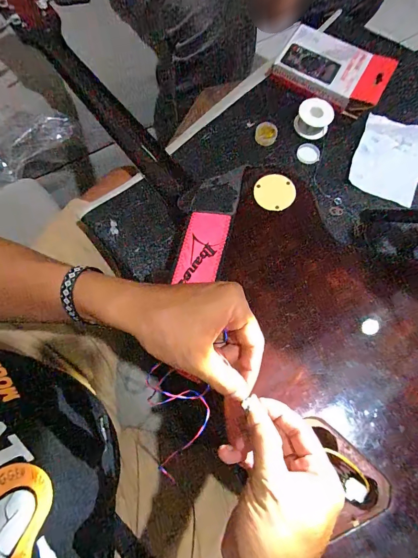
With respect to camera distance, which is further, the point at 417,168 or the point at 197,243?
the point at 417,168

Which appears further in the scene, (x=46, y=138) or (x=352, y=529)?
(x=46, y=138)

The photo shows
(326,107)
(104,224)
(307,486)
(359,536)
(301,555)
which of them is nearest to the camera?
(301,555)

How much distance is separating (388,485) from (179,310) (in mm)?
268

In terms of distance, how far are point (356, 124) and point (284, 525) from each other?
54.4cm

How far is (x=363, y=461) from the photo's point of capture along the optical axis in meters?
0.32

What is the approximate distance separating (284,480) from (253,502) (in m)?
0.03

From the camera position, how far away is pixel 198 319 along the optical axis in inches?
9.71

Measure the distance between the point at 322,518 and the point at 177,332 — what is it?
164 millimetres

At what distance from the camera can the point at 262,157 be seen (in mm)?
500

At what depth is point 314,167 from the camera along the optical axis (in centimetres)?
49.7

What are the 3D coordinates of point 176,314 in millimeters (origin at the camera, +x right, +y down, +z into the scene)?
(-25, 27, 248)

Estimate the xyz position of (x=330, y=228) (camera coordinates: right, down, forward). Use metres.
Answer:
(0.173, -0.072, 0.461)

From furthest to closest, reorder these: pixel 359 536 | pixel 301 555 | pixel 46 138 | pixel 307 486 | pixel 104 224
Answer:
pixel 46 138, pixel 104 224, pixel 359 536, pixel 307 486, pixel 301 555

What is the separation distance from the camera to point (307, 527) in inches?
8.68

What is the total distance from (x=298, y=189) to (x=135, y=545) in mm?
517

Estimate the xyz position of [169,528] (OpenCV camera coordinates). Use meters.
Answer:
(-0.051, 0.319, 0.414)

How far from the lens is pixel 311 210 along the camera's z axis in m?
0.47

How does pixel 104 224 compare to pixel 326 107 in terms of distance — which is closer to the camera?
pixel 104 224

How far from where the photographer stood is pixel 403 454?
0.32m

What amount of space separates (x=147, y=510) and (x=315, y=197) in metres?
0.49

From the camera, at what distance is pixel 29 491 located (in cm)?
22.3

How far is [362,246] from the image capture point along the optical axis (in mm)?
442
